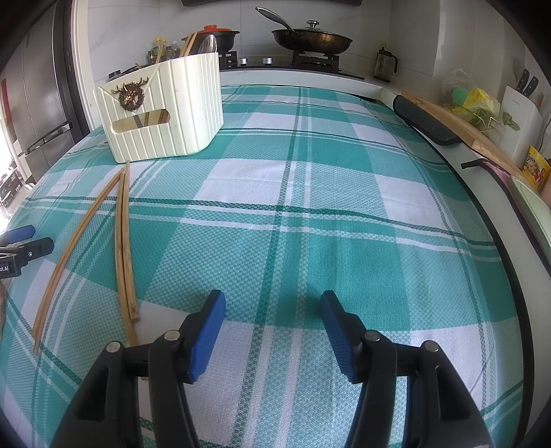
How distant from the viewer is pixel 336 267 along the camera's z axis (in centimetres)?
13.8

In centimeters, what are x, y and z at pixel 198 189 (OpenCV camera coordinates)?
(-7.1, -4.8, 19.4)

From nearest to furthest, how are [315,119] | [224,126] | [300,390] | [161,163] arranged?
[300,390] < [161,163] < [224,126] < [315,119]

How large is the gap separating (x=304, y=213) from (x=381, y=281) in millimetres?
81

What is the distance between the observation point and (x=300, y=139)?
0.860 ft

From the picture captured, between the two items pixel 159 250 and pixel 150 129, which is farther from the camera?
pixel 150 129

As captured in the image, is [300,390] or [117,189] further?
[117,189]

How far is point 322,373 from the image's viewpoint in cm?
9.5

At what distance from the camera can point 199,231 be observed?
15.9 centimetres

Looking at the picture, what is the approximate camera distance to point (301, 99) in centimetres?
42.1

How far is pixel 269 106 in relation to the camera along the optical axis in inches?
14.52

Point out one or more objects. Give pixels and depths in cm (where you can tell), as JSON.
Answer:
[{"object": "frying pan", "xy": [310, 37]}, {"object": "chopsticks", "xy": [122, 241], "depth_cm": 14.5}, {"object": "fridge", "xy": [37, 103]}]

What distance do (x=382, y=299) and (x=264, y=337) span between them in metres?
0.08

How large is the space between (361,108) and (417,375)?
54.3 cm

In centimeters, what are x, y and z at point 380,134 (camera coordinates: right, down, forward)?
(19.0, -18.0, 30.0)

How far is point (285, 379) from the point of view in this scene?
0.09m

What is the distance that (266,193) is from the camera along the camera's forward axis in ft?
0.61

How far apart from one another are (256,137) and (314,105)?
0.23 m
